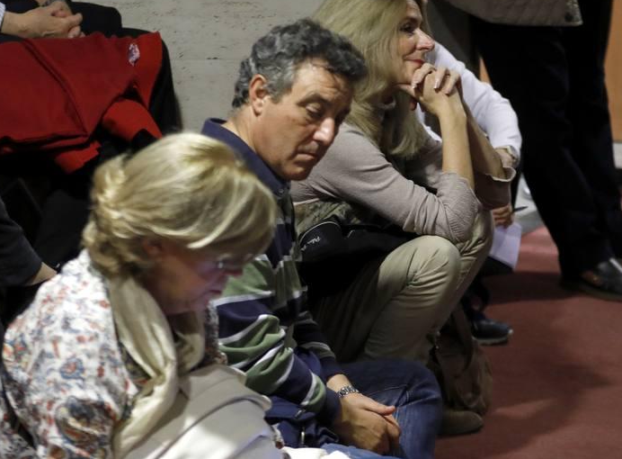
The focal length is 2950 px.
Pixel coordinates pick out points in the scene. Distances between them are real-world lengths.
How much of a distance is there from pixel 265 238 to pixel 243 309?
0.79 meters

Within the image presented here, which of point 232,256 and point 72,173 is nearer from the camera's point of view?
point 232,256

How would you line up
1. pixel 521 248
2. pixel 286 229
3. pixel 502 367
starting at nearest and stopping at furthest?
pixel 286 229, pixel 502 367, pixel 521 248

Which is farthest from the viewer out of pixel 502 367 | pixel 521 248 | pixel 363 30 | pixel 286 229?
pixel 521 248

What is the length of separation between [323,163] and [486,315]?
8.06ft

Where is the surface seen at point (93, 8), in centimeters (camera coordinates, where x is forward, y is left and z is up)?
(770, 57, 58)

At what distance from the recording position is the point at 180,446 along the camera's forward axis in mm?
3590

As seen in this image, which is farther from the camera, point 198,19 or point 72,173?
point 198,19

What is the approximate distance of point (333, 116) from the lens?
4.65m

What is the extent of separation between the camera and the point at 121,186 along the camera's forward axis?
3.51 metres

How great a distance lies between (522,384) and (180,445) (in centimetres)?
347

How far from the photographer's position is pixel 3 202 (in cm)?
630

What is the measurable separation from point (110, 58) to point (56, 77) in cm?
33

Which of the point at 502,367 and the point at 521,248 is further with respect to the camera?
the point at 521,248

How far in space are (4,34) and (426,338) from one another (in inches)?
62.1

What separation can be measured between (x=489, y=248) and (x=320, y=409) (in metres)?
1.89

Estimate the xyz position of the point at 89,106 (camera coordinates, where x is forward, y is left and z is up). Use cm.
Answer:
(648, 49, 27)

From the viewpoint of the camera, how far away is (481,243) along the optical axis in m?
6.20

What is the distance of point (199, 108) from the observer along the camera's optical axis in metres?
7.98

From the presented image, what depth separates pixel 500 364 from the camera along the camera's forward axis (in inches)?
286

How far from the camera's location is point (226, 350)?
4277 mm

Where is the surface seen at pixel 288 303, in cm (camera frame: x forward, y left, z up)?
(459, 4, -12)

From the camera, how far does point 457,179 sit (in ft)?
18.9
